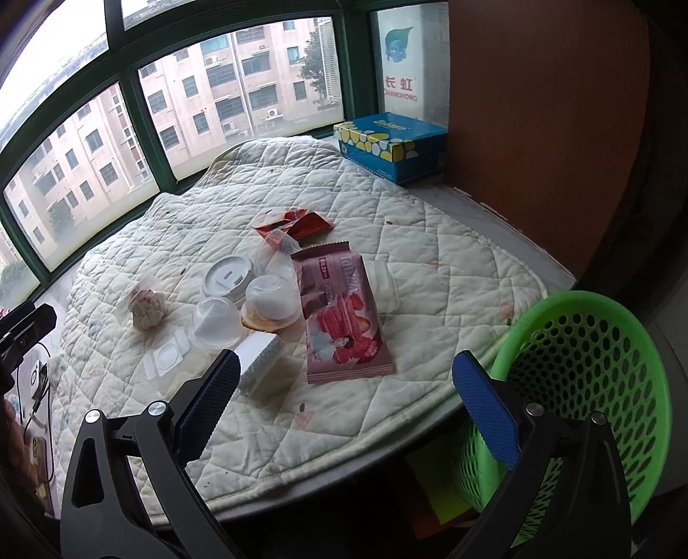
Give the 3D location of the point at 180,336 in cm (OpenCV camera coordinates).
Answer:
(-21.1, 7.5, 28.5)

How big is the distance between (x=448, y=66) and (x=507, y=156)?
725 mm

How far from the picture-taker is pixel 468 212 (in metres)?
0.387

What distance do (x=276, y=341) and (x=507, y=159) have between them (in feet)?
1.239

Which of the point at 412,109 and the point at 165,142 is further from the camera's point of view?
the point at 412,109

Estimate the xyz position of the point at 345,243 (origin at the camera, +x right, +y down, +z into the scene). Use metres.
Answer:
(0.000, -0.035, 0.263)

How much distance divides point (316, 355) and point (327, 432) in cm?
7.2

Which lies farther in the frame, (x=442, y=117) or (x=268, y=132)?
(x=442, y=117)

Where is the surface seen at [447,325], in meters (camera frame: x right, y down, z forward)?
(0.104, 0.049, 0.255)

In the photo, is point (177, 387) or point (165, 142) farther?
point (165, 142)

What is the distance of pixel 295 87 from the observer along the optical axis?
62.0 cm

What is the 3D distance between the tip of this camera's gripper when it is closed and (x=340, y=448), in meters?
0.124

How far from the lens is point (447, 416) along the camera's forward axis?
0.204 m

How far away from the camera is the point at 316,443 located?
0.194m

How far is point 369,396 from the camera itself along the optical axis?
21.5 centimetres

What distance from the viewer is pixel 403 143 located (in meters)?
0.398

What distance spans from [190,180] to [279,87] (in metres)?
0.371

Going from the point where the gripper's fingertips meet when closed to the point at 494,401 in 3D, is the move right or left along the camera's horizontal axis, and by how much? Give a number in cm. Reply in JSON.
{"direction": "right", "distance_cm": 5.0}

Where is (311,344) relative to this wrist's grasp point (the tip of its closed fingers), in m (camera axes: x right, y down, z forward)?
(-0.033, 0.025, 0.110)

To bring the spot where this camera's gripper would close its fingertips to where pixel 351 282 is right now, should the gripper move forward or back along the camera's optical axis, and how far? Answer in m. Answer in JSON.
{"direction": "forward", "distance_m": 0.117}

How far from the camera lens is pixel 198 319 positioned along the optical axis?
26.4 centimetres

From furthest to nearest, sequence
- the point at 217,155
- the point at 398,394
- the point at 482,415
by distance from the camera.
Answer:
1. the point at 217,155
2. the point at 398,394
3. the point at 482,415

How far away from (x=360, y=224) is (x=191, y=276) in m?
0.271

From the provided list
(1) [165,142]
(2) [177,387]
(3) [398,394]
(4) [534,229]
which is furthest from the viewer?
(1) [165,142]

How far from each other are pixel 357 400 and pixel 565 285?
0.306 m

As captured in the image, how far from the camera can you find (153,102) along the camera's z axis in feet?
1.430

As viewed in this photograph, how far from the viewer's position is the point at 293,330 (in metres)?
0.278
